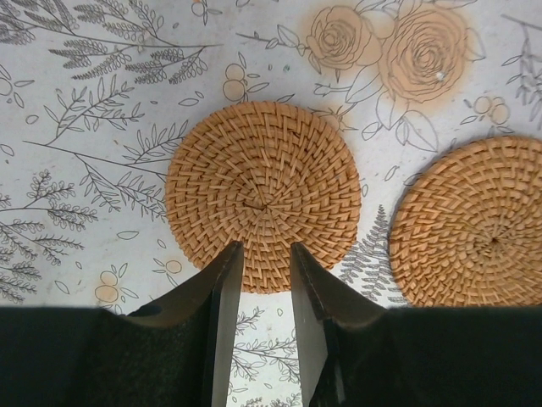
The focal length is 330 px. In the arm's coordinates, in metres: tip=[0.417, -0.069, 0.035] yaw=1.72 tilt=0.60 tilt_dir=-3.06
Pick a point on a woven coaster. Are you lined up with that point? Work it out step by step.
Woven coaster: at (262, 175)
Going straight down, the gripper lands at: (263, 234)
Gap right in the image: about 0.000 m
Gap up in the image: about 0.029 m
Image right, in the arm's axes = (cos(yaw), sin(yaw)) = (cos(1.72), sin(1.72)) = (-0.149, 0.989)
Image up, in the arm's axes = (-sin(yaw), cos(yaw)) = (-0.989, -0.149)
Move = gap right * image right + gap up * image up = 0.000 * (-0.149, 0.989) + 0.029 * (-0.989, -0.149) = (-0.029, -0.004) m
Goal = tip + move = (0.417, -0.069) + (-0.029, -0.004) = (0.388, -0.073) m
Distance to move = sqrt((-0.029)^2 + (-0.004)^2) = 0.029 m
Lined up (within 0.02 m)? 0.029 >= 0.02, so no
